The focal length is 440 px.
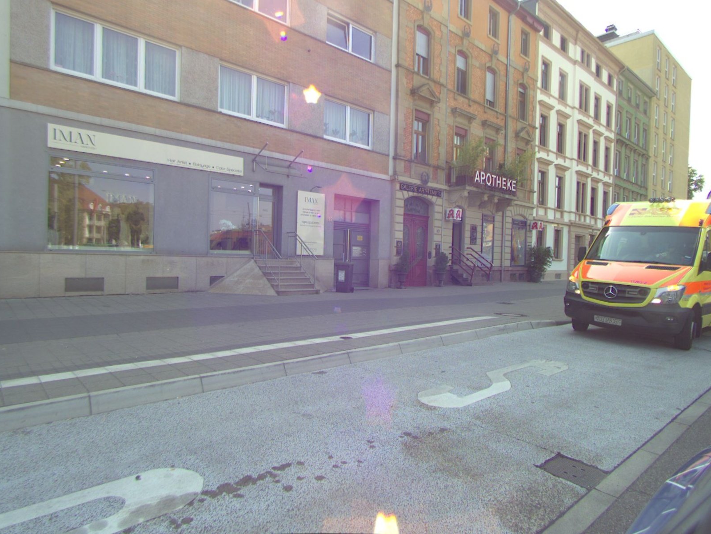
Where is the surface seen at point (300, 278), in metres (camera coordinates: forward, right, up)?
(14.15, -1.80, -0.36)

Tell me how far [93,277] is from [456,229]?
17192mm

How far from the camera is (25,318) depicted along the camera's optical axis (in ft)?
24.6

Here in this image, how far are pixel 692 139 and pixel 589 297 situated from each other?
2319 inches

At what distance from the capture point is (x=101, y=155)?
11156 millimetres

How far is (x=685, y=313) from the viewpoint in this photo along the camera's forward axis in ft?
25.0

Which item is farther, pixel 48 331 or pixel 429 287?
pixel 429 287

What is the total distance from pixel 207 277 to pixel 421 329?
8.18 metres

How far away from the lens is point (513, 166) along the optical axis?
23.9 m

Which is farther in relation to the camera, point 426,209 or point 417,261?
point 426,209

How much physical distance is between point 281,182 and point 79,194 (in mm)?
7702

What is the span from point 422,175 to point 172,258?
38.3ft

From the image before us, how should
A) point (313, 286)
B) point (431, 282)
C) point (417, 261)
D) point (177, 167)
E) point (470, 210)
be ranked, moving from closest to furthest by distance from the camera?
point (177, 167), point (313, 286), point (417, 261), point (431, 282), point (470, 210)

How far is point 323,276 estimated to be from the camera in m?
16.4

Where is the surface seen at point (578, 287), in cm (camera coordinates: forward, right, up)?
(873, 423, -38)

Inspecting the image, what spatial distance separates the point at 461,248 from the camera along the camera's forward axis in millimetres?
22896

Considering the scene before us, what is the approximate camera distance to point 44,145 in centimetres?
1027

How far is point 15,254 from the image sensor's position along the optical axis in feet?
32.5

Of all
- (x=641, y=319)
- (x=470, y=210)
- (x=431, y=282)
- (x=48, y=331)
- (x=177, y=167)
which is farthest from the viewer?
(x=470, y=210)

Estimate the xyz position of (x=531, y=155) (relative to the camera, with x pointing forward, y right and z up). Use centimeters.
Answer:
(2709, 1048, 638)

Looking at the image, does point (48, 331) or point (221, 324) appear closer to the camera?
point (48, 331)

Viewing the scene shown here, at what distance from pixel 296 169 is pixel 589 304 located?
10.3 meters

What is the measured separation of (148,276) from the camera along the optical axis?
1211cm
